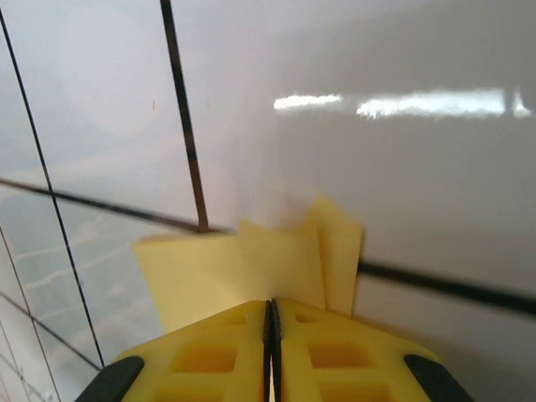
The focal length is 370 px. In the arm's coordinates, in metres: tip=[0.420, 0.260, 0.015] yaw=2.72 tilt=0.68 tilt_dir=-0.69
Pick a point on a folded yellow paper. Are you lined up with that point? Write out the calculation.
Folded yellow paper: at (265, 260)
Spot straight below the gripper: (277, 314)
Error right in the image ≈ -0.002 m
Error up in the image ≈ 0.015 m
Image right, in the arm's axes = (cos(yaw), sin(yaw)) = (cos(2.72), sin(2.72)) = (-0.912, 0.409)
Image up, in the arm's axes = (-sin(yaw), cos(yaw)) = (-0.409, -0.912)
Move = error right · image right + error up · image up = -0.002 · (-0.912, 0.409) + 0.015 · (-0.409, -0.912) = (-0.004, -0.014) m
Target = tip + move = (0.420, 0.260) + (-0.004, -0.014) = (0.416, 0.246) m
Length of the move = √((-0.004)² + (-0.014)²) = 0.015 m
Lined up (within 0.02 m)? 0.015 < 0.02, so yes
